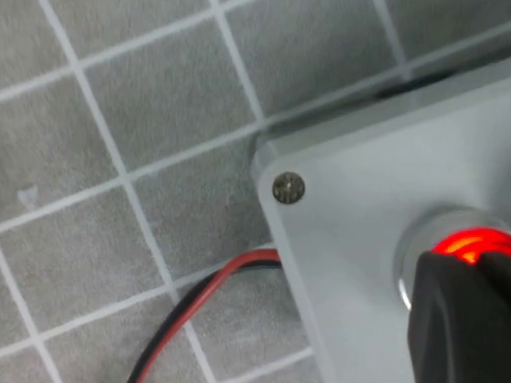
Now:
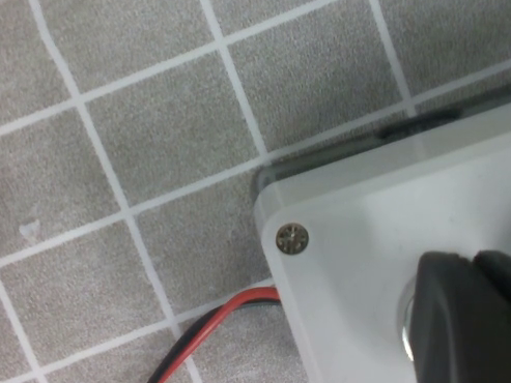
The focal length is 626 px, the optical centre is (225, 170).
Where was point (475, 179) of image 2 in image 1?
[467, 126]
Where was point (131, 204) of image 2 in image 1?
[129, 169]
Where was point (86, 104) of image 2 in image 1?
[84, 70]
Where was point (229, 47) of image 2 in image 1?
[226, 13]
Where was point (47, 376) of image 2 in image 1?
[45, 342]
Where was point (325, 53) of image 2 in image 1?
[321, 19]
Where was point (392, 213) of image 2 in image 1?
[386, 159]
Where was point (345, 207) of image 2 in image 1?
[341, 154]
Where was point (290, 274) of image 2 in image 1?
[287, 225]
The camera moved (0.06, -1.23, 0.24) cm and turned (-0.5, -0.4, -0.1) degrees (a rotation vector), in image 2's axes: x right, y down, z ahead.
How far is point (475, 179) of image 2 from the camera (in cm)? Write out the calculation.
Match in image 1: (467, 126)
Lens distortion: small
Without the rotation = (467, 126) rotated by (0.5, 0.4, 0.1) degrees = (472, 121)
Shift in y = 121 - 179 = -58 px
Pixels from centre = 121 - 170 = -49 px
Depth = (focal length * move down - pixels from centre * move ahead) / shift = (626 * (-1.23) - (-49) * 0.24) / (-58) = (-769.98 - (-11.76)) / (-58) = -758.22 / (-58) = 13.1 cm
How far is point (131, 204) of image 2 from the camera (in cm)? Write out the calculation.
Match in image 1: (129, 169)
Lens distortion: small
Without the rotation = (129, 169) rotated by (0.5, 0.4, 0.1) degrees = (133, 163)
Shift in y = 163 - 204 = -41 px
Pixels from centre = 163 - 170 = -7 px
Depth = (focal length * move down - pixels from centre * move ahead) / shift = (626 * (-1.23) - (-7) * 0.24) / (-41) = (-769.98 - (-1.68)) / (-41) = -768.3 / (-41) = 18.7 cm
